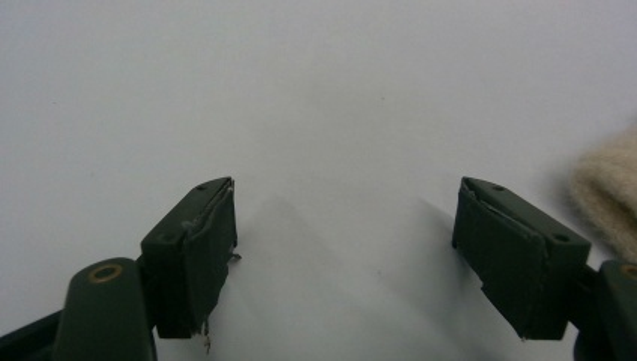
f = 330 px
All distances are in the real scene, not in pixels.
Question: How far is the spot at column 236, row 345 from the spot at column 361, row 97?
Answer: 0.101 meters

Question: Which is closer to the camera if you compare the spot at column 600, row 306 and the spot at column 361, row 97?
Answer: The spot at column 600, row 306

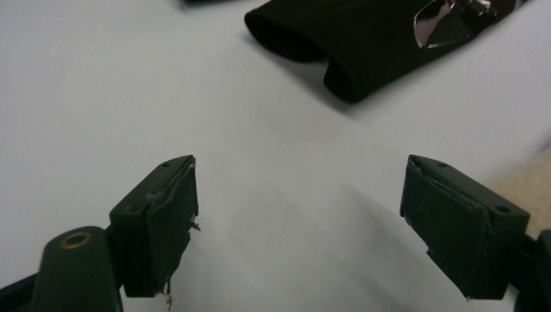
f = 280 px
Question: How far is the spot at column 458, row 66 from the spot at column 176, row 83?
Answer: 0.160 meters

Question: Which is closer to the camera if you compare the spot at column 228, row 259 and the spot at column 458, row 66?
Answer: The spot at column 228, row 259

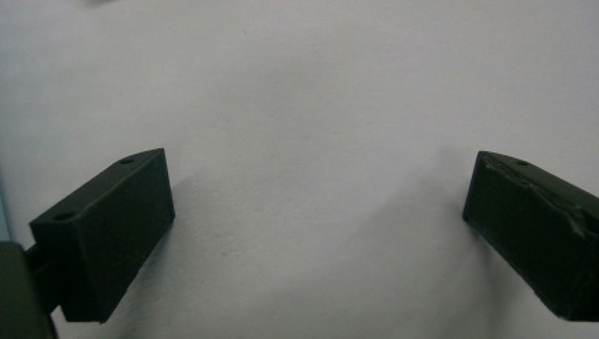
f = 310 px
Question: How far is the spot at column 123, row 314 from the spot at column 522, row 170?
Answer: 0.109 meters

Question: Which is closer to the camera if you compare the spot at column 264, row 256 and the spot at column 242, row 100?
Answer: The spot at column 264, row 256

